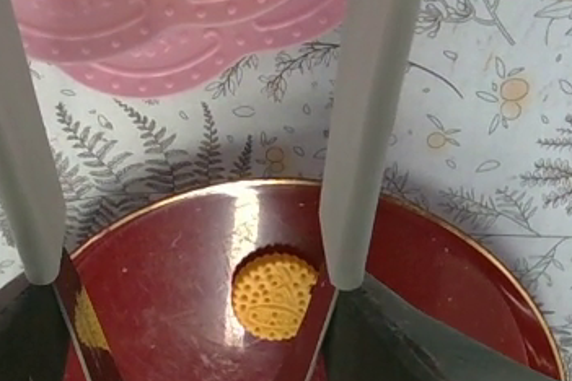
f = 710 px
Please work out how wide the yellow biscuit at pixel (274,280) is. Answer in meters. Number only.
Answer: 0.040
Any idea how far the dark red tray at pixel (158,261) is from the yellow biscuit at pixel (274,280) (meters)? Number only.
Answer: 0.061
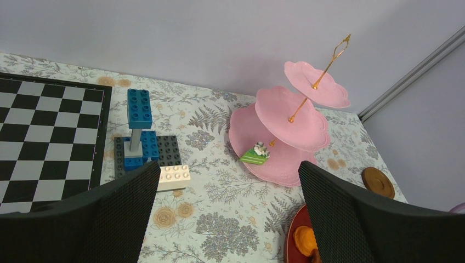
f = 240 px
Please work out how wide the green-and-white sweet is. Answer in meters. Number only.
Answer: 0.055
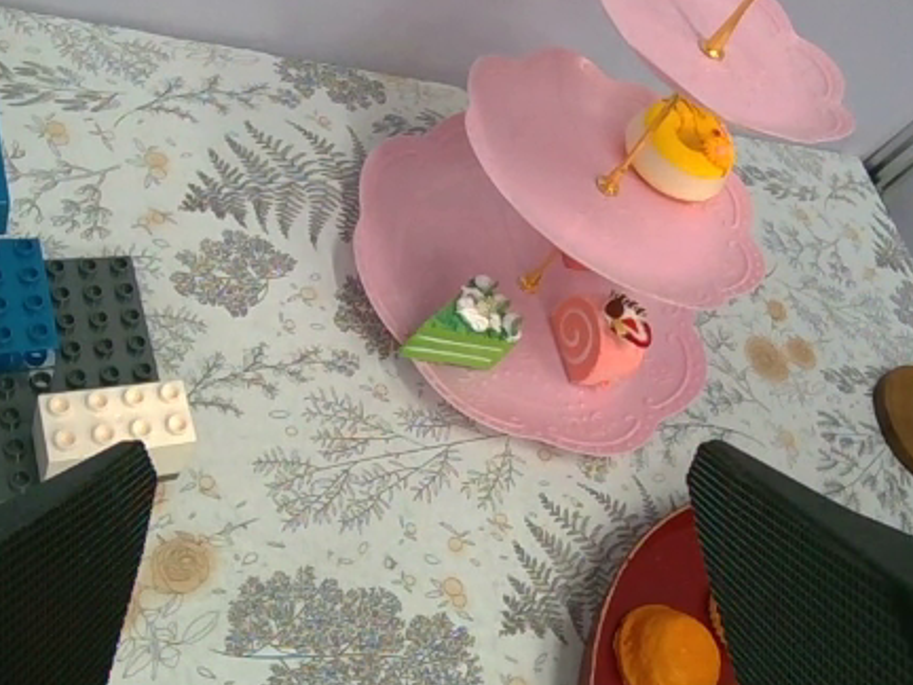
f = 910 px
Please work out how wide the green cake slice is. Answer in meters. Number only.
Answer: 0.054
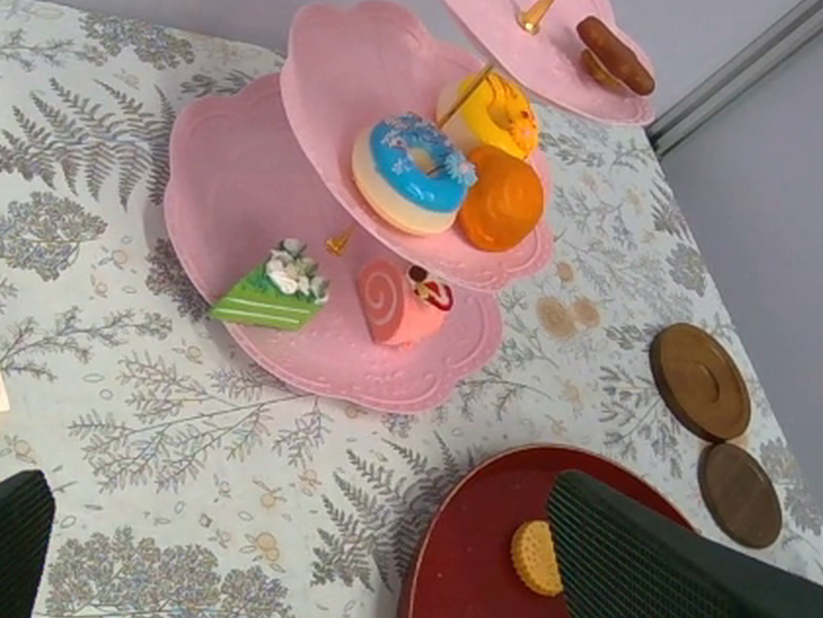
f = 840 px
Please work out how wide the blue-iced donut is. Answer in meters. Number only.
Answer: 0.065
